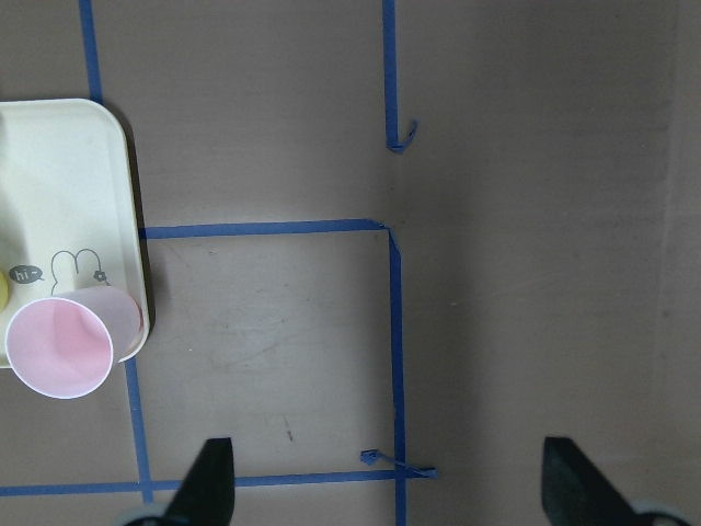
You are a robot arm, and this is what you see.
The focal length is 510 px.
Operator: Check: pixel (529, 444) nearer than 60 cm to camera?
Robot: Yes.
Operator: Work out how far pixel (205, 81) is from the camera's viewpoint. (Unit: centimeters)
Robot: 41.1 cm.
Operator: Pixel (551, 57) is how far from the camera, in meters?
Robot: 0.415 m.
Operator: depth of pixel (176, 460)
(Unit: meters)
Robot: 0.475 m.
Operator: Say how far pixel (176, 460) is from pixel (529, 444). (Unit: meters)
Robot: 0.332 m.
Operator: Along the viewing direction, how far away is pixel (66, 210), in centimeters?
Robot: 42.8 cm.
